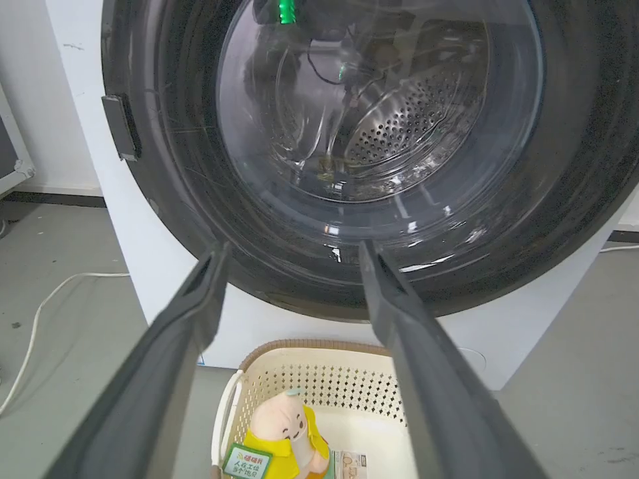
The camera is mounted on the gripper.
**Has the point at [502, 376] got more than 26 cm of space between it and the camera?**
Yes.

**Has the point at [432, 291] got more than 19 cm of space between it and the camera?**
Yes.

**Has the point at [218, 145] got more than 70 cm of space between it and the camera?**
No.

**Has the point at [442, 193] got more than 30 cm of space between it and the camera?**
Yes.

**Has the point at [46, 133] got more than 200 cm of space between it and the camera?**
No.

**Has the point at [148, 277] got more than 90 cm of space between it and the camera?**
No.

